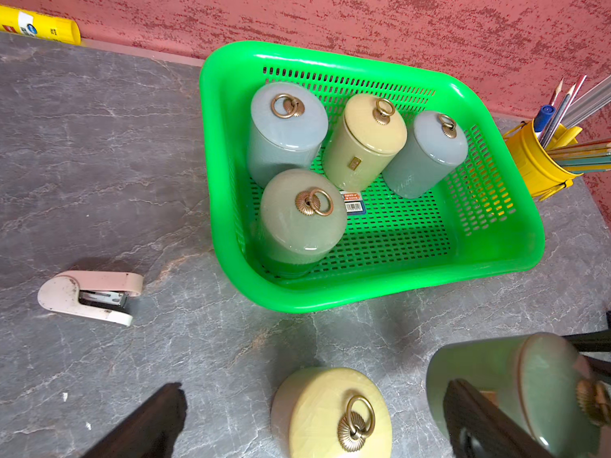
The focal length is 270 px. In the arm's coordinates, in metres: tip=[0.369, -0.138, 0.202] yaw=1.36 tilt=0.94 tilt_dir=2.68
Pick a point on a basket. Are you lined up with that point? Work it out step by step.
Basket: pixel (464, 233)
Going straight down, the gripper lands at: (252, 381)
Gap right in the picture ≈ 0.288 m
Gap up in the picture ≈ 0.179 m
Picture right, in the arm's axes = (cos(yaw), sin(yaw)) = (cos(1.36), sin(1.36)) = (0.209, 0.978)
Picture up, in the arm's axes = (-sin(yaw), cos(yaw)) = (-0.978, 0.209)
Move = gap right * picture right + gap up * picture up = 0.288 * (0.209, 0.978) + 0.179 * (-0.978, 0.209) = (-0.115, 0.319) m
Goal = tip + move = (0.369, -0.138) + (-0.115, 0.319) = (0.254, 0.181) m
Length of the move = sqrt((-0.115)^2 + 0.319^2) = 0.339 m
Lined up (within 0.02 m)? 0.339 >= 0.02, so no
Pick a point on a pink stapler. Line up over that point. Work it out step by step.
Pink stapler: pixel (79, 293)
Going straight down, the gripper lands at: (252, 381)
Gap right in the picture ≈ -0.150 m
Gap up in the picture ≈ 0.064 m
Picture right, in the arm's axes = (cos(yaw), sin(yaw)) = (cos(1.36), sin(1.36)) = (0.209, 0.978)
Picture up, in the arm's axes = (-sin(yaw), cos(yaw)) = (-0.978, 0.209)
Move = gap right * picture right + gap up * picture up = -0.150 * (0.209, 0.978) + 0.064 * (-0.978, 0.209) = (-0.094, -0.133) m
Goal = tip + move = (0.369, -0.138) + (-0.094, -0.133) = (0.275, -0.271) m
Length of the move = sqrt((-0.094)^2 + (-0.133)^2) = 0.163 m
Lined up already (within 0.02 m)? 0.163 >= 0.02, so no
